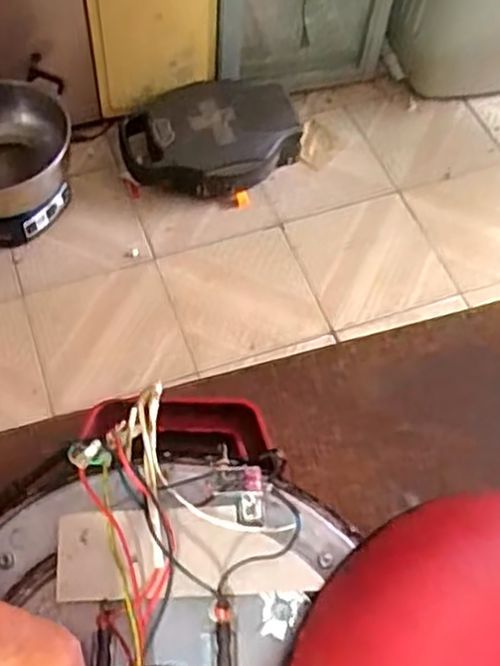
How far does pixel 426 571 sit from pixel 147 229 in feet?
4.482

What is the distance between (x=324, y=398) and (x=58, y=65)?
4.736 ft

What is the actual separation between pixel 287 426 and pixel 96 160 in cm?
137.2

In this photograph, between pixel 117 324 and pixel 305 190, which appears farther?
pixel 305 190

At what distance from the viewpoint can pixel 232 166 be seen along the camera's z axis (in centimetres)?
171.7

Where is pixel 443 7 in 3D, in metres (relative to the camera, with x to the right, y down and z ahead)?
(0.476, -0.808, 1.879)

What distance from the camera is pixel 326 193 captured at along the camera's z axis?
181.2 centimetres

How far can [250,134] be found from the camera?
1.736 metres

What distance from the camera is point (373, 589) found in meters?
0.429

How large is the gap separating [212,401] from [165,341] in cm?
105.6

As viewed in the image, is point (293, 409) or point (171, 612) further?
point (293, 409)

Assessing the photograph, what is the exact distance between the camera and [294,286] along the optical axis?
64.72 inches

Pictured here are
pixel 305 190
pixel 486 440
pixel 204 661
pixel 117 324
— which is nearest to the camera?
pixel 204 661

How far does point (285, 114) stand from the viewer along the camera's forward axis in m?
1.760

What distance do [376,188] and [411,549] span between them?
57.63 inches

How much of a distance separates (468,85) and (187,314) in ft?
3.451

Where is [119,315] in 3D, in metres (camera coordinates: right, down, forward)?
(-0.293, -0.039, 1.638)

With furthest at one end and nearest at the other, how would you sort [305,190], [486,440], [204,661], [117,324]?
[305,190], [117,324], [486,440], [204,661]

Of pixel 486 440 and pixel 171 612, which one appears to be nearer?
pixel 171 612

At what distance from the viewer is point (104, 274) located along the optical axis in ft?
5.449

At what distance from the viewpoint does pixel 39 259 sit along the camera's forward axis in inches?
66.20

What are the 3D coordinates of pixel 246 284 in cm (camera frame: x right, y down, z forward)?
(-1.2, -10.8, 165.7)

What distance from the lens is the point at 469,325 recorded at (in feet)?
2.138
